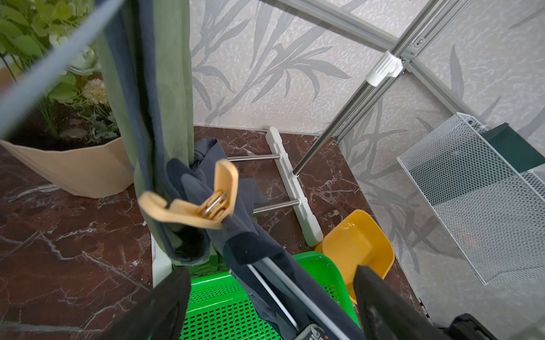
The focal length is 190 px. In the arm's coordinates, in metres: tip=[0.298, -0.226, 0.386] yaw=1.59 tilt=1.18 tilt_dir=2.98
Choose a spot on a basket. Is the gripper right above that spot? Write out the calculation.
Basket: pixel (222, 315)
Spot straight below the gripper: (192, 316)
Gap right in the image ≈ 0.055 m
Gap up in the image ≈ 0.001 m
Image right, in the arm's axes = (cos(yaw), sin(yaw)) = (cos(1.59), sin(1.59)) = (-0.019, 1.000)
Image up, in the arm's axes = (-sin(yaw), cos(yaw)) = (-1.000, -0.019)
Move = gap right × image right + gap up × image up = 0.055 × (-0.019, 1.000) + 0.001 × (-1.000, -0.019) = (-0.002, 0.055) m
New position = tip + move = (0.298, -0.226) + (-0.002, 0.055) = (0.296, -0.171) m
Length of the move = √((-0.002)² + 0.055²) = 0.055 m
Lined up (within 0.02 m)? 0.055 ≥ 0.02, so no
